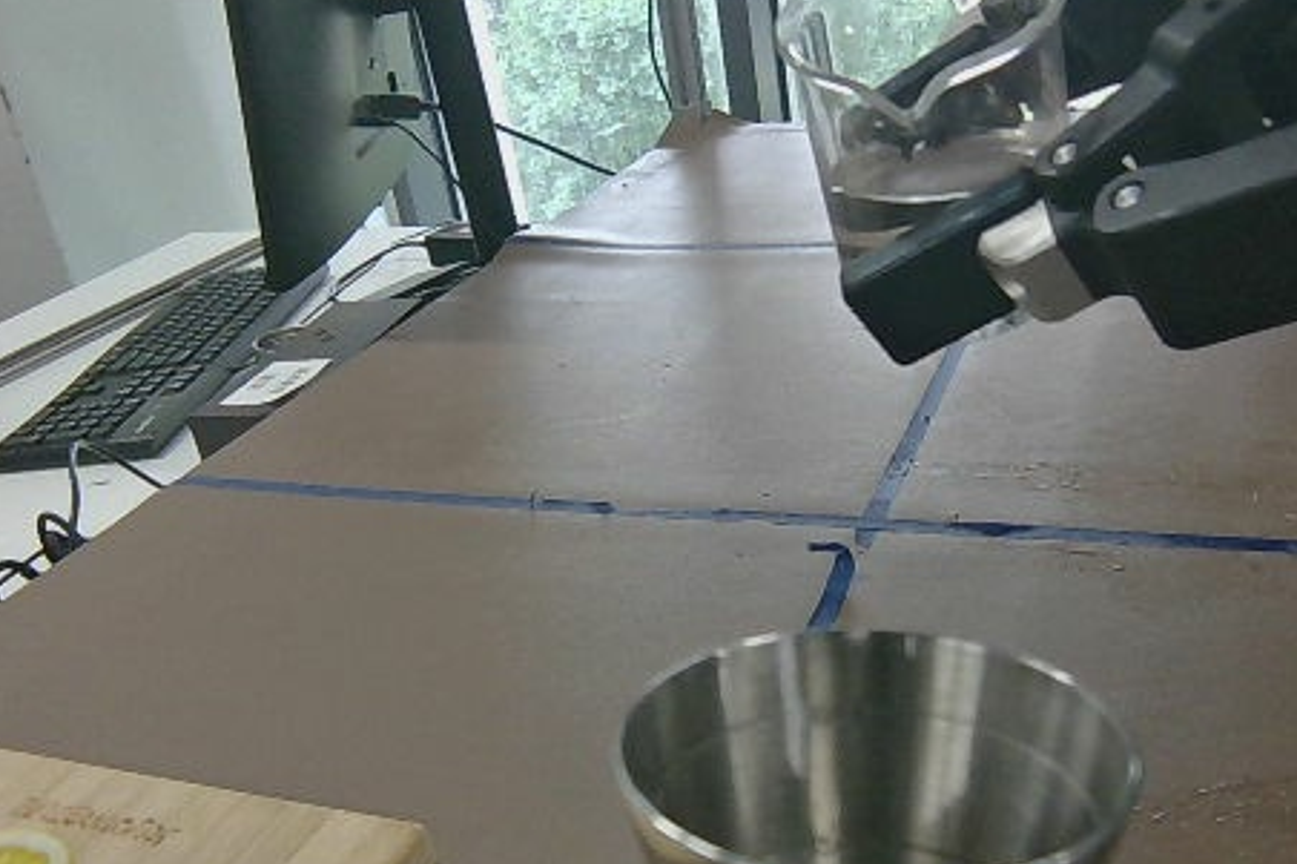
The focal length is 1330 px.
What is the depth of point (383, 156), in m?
1.11
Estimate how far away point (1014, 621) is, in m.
0.53
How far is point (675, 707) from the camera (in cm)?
21.4
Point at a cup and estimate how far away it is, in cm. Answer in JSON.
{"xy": [919, 47], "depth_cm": 23.1}
